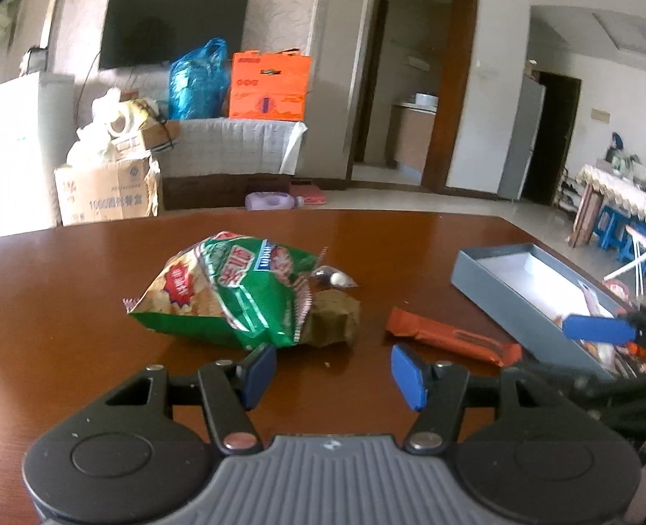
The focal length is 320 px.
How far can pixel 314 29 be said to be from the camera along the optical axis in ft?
5.53

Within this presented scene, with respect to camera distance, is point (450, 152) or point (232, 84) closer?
point (232, 84)

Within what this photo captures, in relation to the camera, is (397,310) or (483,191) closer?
(397,310)

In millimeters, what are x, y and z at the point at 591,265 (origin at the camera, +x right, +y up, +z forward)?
(2198, -5, 1872)

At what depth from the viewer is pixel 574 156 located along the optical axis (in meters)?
3.28

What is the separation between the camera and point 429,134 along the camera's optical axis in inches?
115.56

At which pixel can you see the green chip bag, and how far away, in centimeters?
(228, 294), 19.4 centimeters

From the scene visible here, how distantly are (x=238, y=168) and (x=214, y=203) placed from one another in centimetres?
23.6

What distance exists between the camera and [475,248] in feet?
1.07

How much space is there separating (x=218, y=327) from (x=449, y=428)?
0.17m

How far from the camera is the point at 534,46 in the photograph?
3.21m

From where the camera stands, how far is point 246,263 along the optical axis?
20.9cm

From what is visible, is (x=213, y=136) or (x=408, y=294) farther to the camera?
(x=213, y=136)

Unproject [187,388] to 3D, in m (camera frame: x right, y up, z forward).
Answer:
(-0.045, -0.041, 0.091)

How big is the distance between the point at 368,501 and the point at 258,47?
7.256 ft

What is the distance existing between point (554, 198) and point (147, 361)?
504.3cm

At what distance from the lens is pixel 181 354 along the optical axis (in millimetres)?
200

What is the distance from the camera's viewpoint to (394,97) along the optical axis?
11.046 feet
